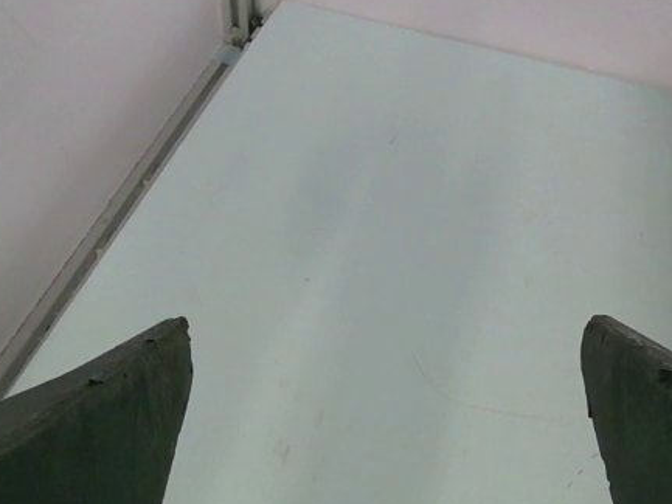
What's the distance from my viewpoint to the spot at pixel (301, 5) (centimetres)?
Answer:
69.5 cm.
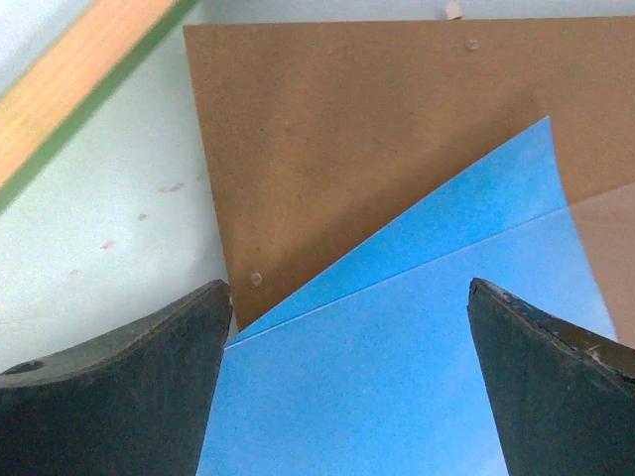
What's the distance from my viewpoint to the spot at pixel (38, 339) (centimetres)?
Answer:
15.6 cm.
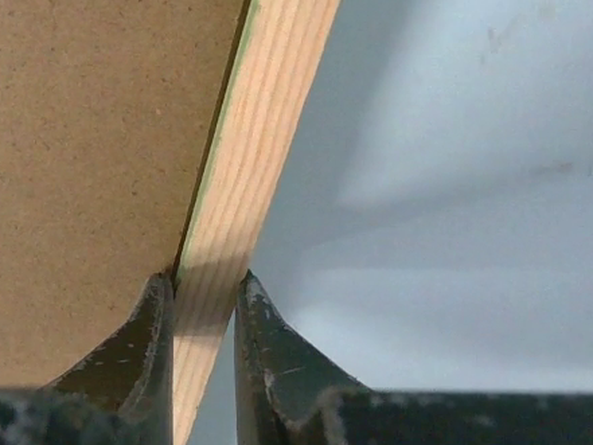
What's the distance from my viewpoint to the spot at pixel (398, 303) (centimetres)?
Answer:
17.2 cm.
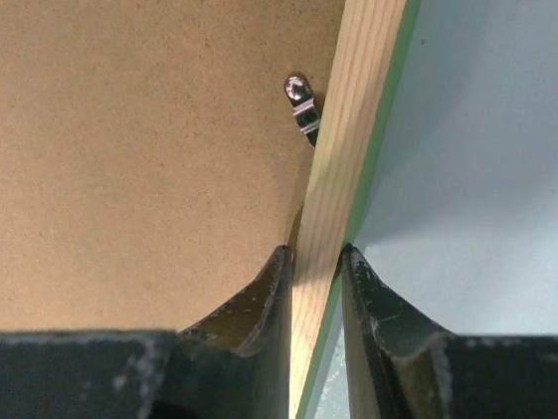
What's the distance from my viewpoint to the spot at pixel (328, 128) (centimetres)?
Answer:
12.3 cm.
